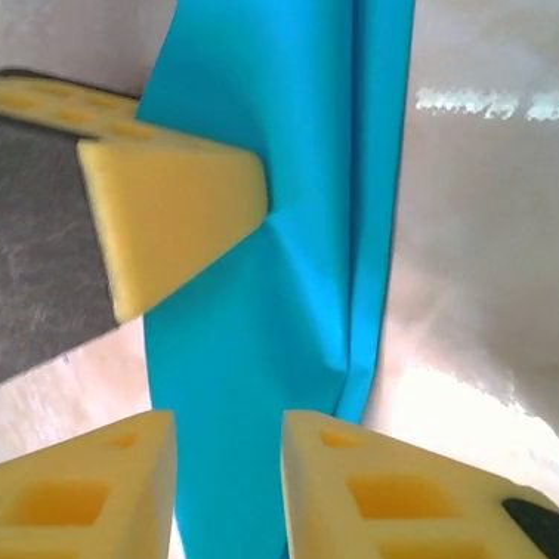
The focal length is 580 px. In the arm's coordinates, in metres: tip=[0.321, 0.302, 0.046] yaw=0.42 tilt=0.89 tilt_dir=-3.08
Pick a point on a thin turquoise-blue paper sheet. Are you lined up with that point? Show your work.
Thin turquoise-blue paper sheet: pixel (287, 49)
Spot straight below the gripper: (364, 373)
Offset right in the picture ≈ -0.014 m
Offset up in the picture ≈ 0.063 m
Picture right, in the arm's axes = (cos(yaw), sin(yaw)) = (cos(0.42), sin(0.42)) = (0.913, 0.408)
Picture up, in the arm's axes = (-sin(yaw), cos(yaw)) = (-0.408, 0.913)
Move = offset right × picture right + offset up × picture up = -0.014 × (0.913, 0.408) + 0.063 × (-0.408, 0.913) = (-0.038, 0.052) m
Target = tip + move = (0.321, 0.302) + (-0.038, 0.052) = (0.283, 0.354) m
Length of the move = √((-0.038)² + 0.052²) = 0.064 m
Lined up (within 0.02 m)? 0.064 ≥ 0.02, so no
